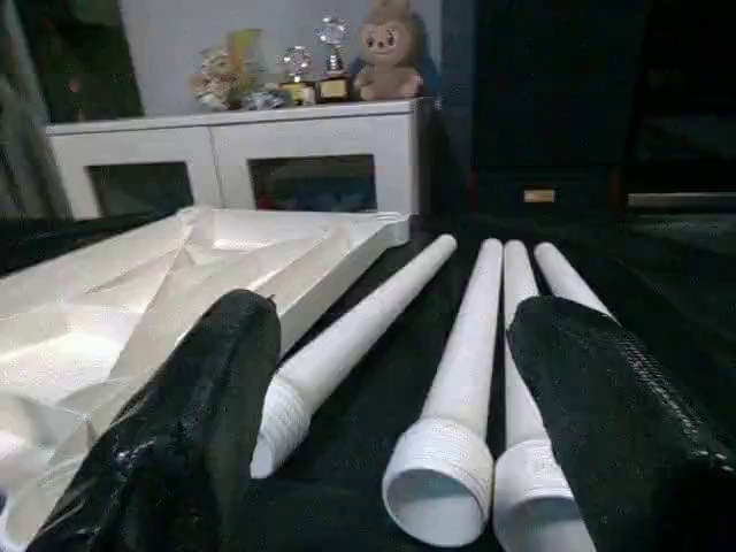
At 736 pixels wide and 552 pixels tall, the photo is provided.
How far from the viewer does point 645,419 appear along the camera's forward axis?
0.06 metres

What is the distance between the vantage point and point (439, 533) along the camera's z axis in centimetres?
19.5

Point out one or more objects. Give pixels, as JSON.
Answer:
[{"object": "white cabinet", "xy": [312, 155]}]

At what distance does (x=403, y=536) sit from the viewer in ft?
0.65
